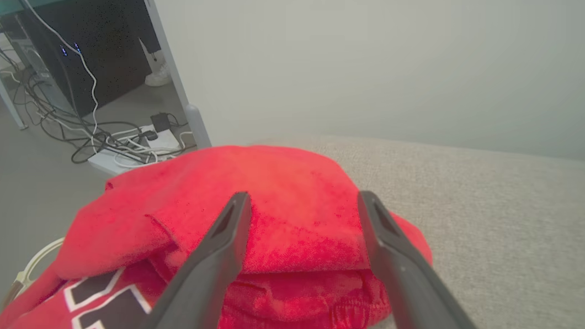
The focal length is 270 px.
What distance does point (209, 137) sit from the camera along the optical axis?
81.0cm

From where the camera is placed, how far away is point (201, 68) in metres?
0.68

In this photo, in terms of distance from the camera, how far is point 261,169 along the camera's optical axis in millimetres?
128

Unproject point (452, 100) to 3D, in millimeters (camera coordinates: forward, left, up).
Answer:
(523, -318, 128)

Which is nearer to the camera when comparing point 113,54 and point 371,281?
point 371,281

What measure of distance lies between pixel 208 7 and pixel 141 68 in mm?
1266

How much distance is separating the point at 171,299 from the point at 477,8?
22.43 inches

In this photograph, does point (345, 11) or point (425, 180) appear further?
point (345, 11)

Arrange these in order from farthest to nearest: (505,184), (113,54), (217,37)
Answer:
1. (113,54)
2. (217,37)
3. (505,184)

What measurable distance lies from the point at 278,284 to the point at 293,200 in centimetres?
3.4

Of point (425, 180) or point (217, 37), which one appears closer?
point (425, 180)

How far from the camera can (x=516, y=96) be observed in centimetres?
47.7

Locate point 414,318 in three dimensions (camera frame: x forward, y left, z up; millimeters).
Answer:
(56, -27, -34)

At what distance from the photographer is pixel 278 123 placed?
69.8 cm

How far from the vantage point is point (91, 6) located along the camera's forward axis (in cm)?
127.4

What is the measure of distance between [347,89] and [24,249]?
0.96 m

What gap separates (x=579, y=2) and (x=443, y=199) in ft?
1.43

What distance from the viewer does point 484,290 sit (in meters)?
0.16

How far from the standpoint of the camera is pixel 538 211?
20.7cm

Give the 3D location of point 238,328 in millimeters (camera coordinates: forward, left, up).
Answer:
(107, 22, -67)

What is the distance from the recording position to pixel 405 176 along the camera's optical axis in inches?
10.34

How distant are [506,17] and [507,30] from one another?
0.02 meters

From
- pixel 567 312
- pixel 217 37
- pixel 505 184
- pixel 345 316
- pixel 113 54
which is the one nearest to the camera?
pixel 345 316
